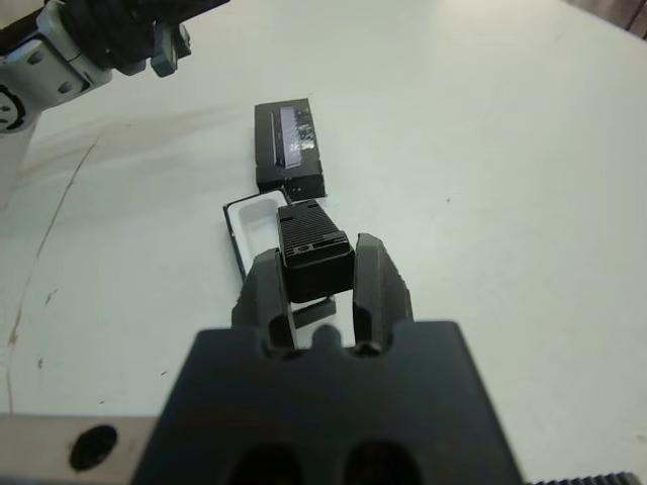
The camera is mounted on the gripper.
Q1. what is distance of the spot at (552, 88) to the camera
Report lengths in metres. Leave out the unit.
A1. 0.332

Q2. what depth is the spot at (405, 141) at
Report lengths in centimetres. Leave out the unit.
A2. 29.2

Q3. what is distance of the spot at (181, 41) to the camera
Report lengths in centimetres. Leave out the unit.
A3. 22.5

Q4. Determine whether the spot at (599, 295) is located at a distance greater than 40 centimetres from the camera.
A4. no

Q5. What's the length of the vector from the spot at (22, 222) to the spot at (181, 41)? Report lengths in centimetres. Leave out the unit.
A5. 21.0

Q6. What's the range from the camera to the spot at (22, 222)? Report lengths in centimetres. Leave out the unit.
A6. 25.7

